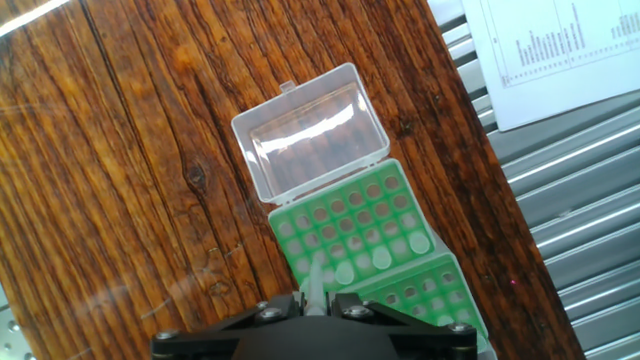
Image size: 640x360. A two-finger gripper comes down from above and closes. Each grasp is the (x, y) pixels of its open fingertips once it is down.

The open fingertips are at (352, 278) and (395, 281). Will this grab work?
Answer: No

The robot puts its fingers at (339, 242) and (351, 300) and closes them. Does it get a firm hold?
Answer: Yes

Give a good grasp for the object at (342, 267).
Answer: [[324, 270], [366, 272]]

